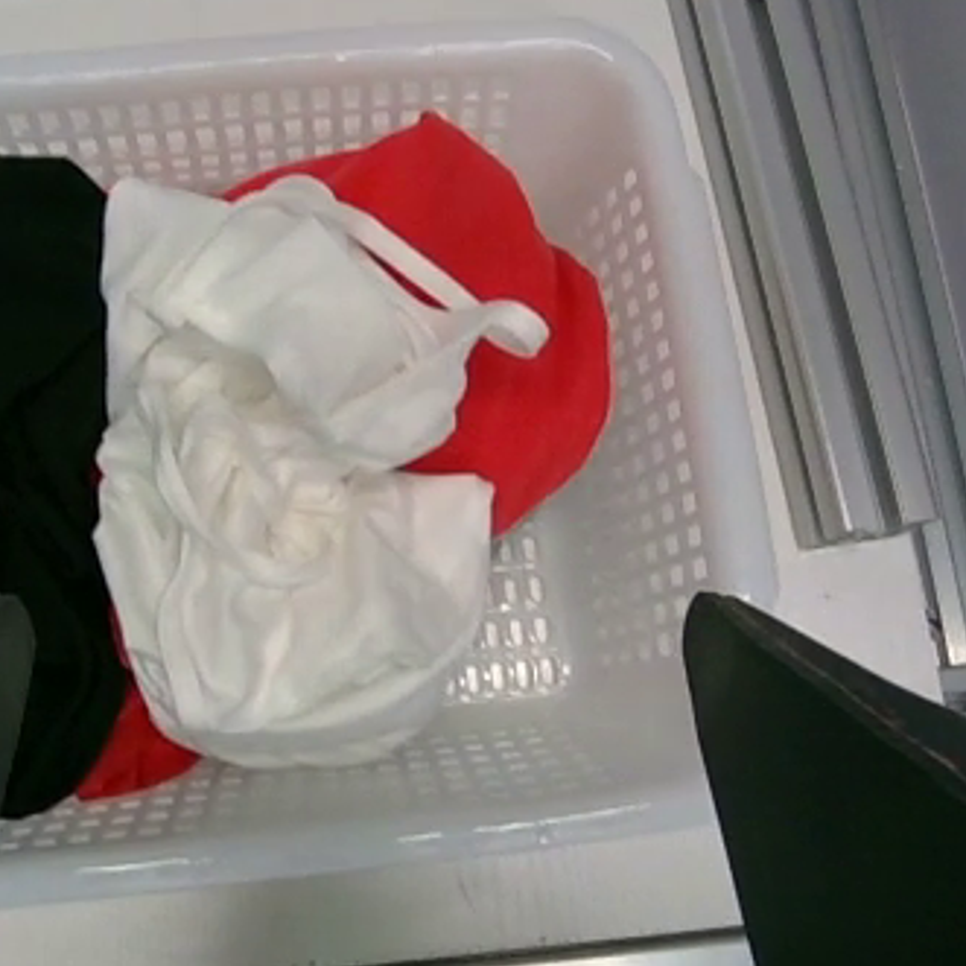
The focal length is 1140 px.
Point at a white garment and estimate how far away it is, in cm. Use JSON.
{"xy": [296, 585], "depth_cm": 32.2}
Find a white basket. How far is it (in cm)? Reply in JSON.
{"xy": [564, 739], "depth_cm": 39.0}
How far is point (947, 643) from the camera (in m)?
0.44
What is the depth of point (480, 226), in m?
0.37
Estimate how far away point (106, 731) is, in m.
0.35
